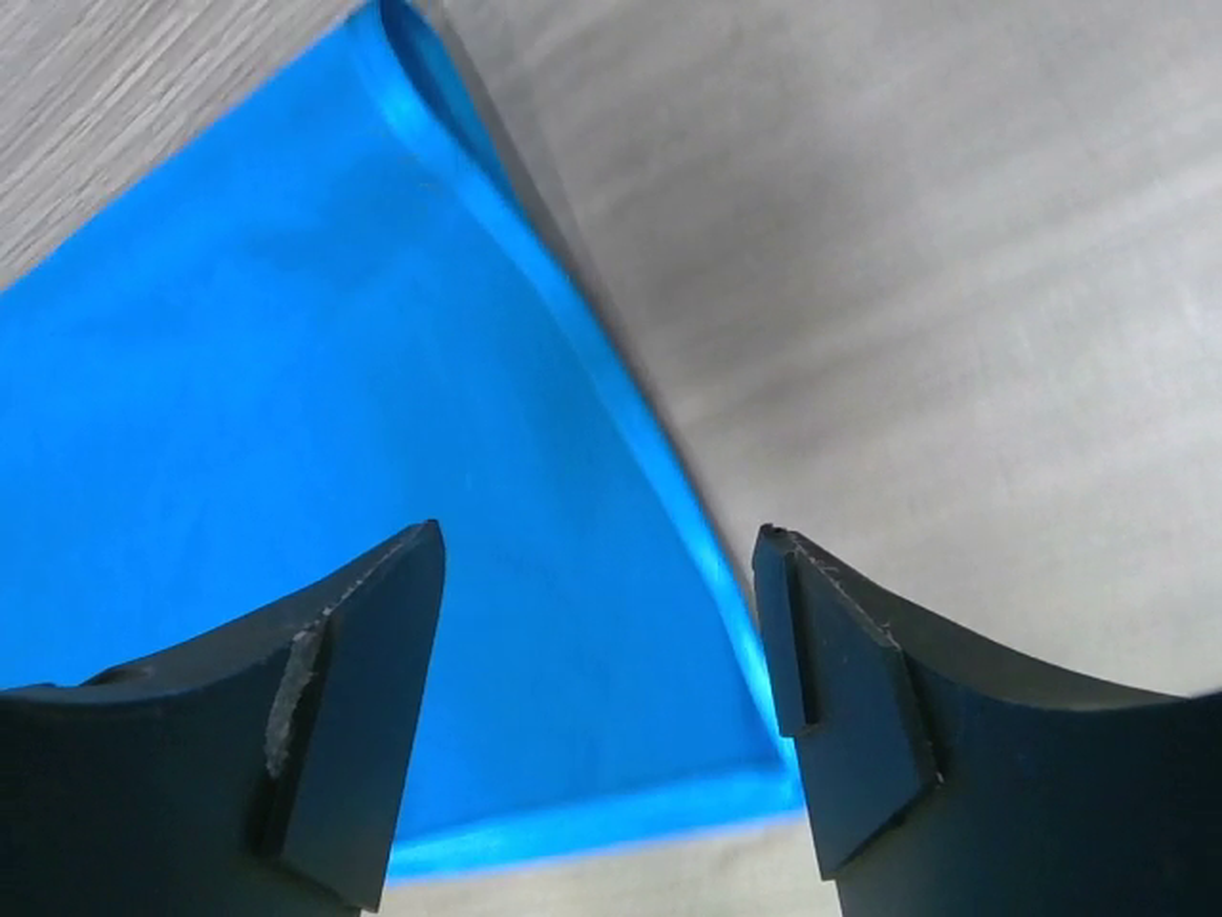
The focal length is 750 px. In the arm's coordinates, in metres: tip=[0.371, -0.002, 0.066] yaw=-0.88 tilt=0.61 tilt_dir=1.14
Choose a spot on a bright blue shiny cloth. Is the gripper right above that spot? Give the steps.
Bright blue shiny cloth: at (312, 344)
Where the gripper would land: (659, 468)
Gap right in the image ≈ -0.101 m
Gap up in the image ≈ 0.027 m
Image right, in the arm's axes = (cos(yaw), sin(yaw)) = (cos(-0.88), sin(-0.88)) = (0.637, -0.771)
Image up, in the arm's axes = (-sin(yaw), cos(yaw)) = (0.771, 0.637)
Move = gap right · image right + gap up · image up = -0.101 · (0.637, -0.771) + 0.027 · (0.771, 0.637) = (-0.044, 0.095) m
Target = tip + move = (0.371, -0.002) + (-0.044, 0.095) = (0.327, 0.093) m
Distance to move = √((-0.044)² + 0.095²) = 0.105 m
Lined up (within 0.02 m)? 0.105 ≥ 0.02, so no
